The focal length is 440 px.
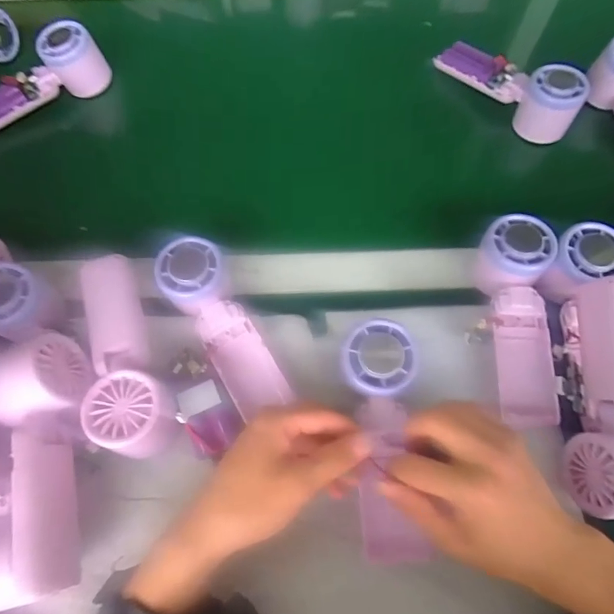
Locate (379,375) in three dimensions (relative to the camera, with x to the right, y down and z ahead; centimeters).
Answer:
(5.2, 4.9, 31.2)

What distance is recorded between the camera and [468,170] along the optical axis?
51.7cm

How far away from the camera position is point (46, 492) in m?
0.285

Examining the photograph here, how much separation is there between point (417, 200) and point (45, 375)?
1.479 ft

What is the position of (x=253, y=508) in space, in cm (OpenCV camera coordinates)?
(-3.1, 11.7, 25.5)

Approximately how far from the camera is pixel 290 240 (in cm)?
65.4

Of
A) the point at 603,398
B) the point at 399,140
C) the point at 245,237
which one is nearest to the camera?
the point at 603,398

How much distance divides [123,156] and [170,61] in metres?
0.139

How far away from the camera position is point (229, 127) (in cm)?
61.3

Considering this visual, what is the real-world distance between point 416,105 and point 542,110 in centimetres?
16.2

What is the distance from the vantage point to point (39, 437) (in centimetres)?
29.4

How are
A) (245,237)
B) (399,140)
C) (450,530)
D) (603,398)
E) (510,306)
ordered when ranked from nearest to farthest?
(450,530)
(603,398)
(510,306)
(399,140)
(245,237)

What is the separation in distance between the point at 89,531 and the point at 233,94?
0.539m

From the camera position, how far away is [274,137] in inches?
24.52

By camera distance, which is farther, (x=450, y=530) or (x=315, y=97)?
(x=315, y=97)

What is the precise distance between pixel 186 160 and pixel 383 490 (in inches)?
20.12

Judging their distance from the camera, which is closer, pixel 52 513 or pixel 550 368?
pixel 52 513

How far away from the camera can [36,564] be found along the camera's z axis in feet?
0.856

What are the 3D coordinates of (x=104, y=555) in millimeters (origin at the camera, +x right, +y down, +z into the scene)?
(-143, 175, 311)

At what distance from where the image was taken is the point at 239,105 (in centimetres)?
60.7

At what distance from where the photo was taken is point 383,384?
1.021 feet

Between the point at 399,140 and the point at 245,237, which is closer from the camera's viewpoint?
the point at 399,140

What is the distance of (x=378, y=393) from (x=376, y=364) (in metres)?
0.020
